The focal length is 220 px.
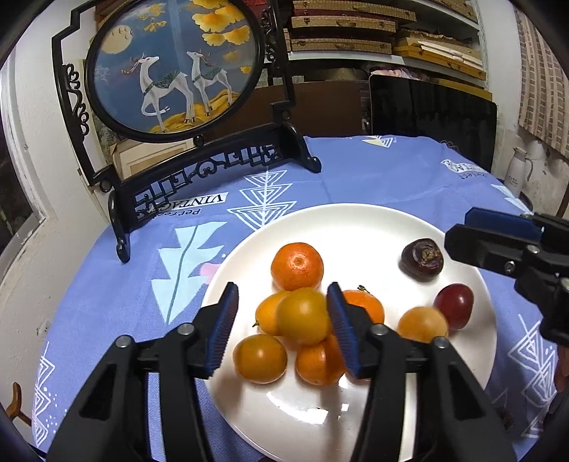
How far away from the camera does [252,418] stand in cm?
10.4

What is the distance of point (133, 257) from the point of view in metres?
0.28

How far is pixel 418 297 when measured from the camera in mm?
171

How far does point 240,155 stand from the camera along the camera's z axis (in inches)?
15.18

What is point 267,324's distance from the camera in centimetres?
14.7

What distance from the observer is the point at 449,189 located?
296 mm

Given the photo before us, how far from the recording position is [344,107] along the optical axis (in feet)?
3.08

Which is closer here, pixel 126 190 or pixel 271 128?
pixel 126 190

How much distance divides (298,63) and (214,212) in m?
1.01

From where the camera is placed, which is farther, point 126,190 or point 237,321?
point 126,190

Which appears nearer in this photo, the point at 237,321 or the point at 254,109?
the point at 237,321

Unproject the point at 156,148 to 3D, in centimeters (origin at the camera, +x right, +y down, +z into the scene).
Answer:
(-69.2, -47.3, 100.4)

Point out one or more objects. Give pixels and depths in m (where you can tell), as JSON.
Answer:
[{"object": "black-framed round deer screen", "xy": [174, 64], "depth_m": 0.233}, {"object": "orange tangerine", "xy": [297, 266], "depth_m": 0.174}, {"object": "white plate", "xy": [355, 227], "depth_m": 0.240}, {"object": "dark brown water chestnut", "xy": [422, 258]}]

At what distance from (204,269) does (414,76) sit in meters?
1.40

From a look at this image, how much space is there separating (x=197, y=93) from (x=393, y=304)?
1.286 feet

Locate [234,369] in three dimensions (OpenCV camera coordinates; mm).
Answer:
(-36, 103, 140)

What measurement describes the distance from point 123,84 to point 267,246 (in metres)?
0.33

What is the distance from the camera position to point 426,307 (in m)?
0.13
